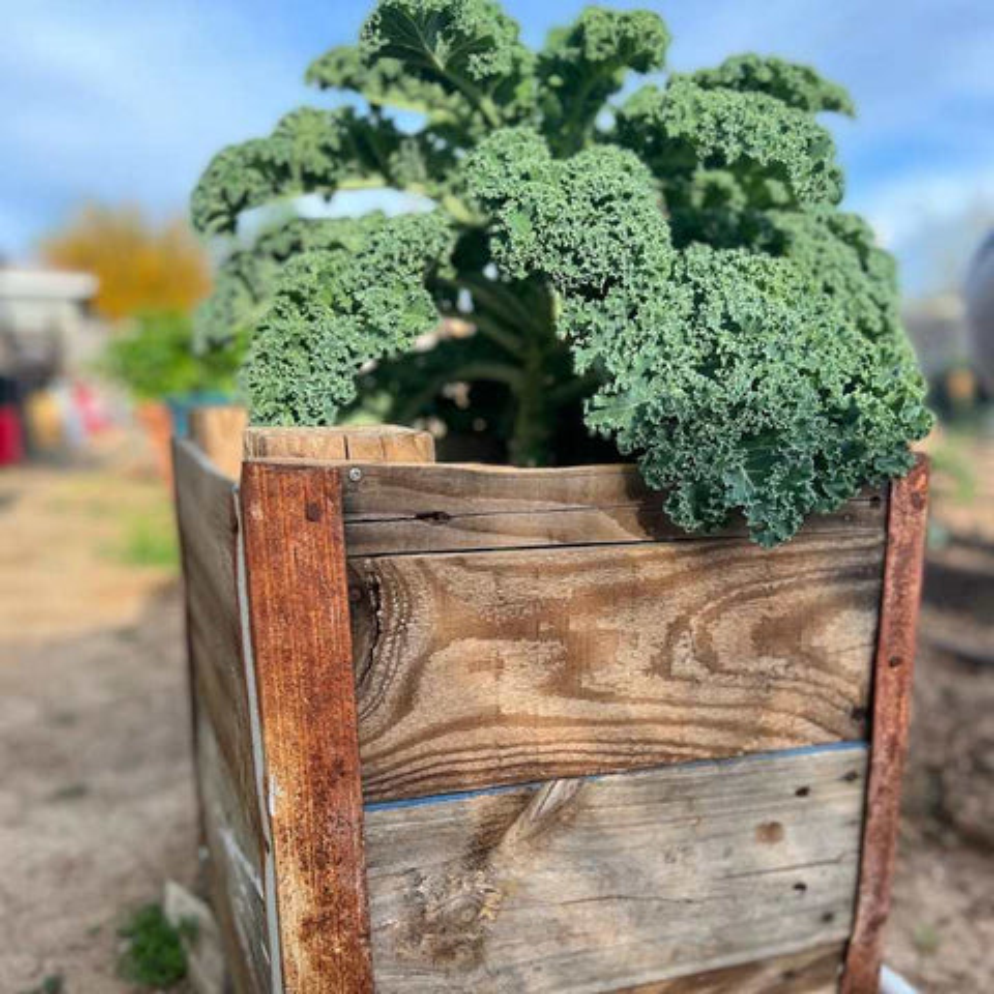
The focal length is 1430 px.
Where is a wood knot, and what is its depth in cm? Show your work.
Position in the image: (450, 916)
Opposite edges: (419, 959), (485, 868)
Size in pixels = √((485 − 419)² + (959 − 868)²) = 112 px
Real size ≈ 6.6 cm
Distance from the camera = focal length × real size ÷ size in pixels = 1430 × 6.6 ÷ 112 = 84.3 cm
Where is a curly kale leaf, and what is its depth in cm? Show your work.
Position in the image: (711, 342)
Opposite edges: (475, 152), (885, 475)
Size in pixels = √((885 − 475)² + (475 − 152)²) = 522 px
Real size ≈ 31.0 cm
Distance from the camera = focal length × real size ÷ size in pixels = 1430 × 31.0 ÷ 522 = 84.9 cm
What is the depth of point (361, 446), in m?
0.805
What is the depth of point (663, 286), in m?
0.861
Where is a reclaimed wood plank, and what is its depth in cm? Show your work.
Position in the image: (529, 510)
Opposite edges: (346, 506), (885, 514)
Size in pixels = √((885 − 346)² + (514 − 506)²) = 539 px
Real size ≈ 30.7 cm
Distance from the camera = focal length × real size ÷ size in pixels = 1430 × 30.7 ÷ 539 = 81.4 cm
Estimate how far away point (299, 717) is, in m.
0.786
